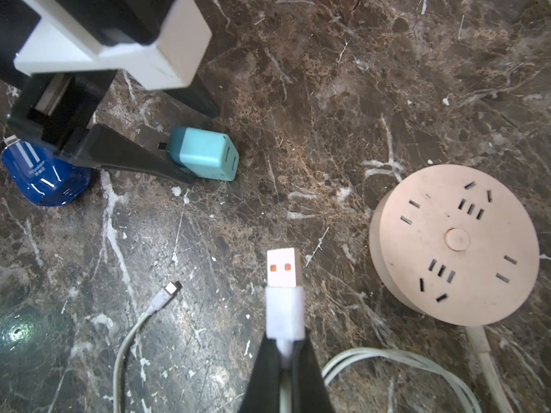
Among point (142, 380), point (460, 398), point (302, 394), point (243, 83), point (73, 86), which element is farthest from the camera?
point (243, 83)

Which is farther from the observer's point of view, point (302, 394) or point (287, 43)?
point (287, 43)

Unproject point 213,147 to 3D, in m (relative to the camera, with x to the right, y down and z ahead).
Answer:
(-0.046, -0.041, 0.181)

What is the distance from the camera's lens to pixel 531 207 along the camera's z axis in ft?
0.591

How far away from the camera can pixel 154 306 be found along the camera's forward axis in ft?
0.643

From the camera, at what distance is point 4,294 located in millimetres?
223

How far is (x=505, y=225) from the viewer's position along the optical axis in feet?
0.503

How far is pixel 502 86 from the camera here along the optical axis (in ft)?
0.666

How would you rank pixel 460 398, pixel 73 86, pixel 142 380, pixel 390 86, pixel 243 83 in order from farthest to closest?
pixel 243 83
pixel 390 86
pixel 142 380
pixel 460 398
pixel 73 86

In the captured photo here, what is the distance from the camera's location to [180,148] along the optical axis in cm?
18.3

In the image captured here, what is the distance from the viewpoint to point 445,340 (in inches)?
6.68

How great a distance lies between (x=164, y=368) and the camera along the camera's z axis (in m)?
0.192

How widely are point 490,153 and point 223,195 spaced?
0.228 metres

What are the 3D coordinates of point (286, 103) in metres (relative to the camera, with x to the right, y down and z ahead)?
(0.011, -0.091, 0.226)

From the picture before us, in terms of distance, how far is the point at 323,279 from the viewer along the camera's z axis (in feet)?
0.620

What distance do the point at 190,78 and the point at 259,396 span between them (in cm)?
10.7

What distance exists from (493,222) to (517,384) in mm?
106

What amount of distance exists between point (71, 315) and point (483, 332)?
0.316 metres

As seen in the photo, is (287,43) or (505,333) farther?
(287,43)

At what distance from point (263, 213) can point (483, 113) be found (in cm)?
20.8

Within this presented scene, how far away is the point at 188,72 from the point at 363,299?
177mm

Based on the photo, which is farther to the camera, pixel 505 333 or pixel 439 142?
pixel 439 142

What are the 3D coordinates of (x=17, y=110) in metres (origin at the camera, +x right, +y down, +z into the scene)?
(-0.125, -0.044, 0.122)
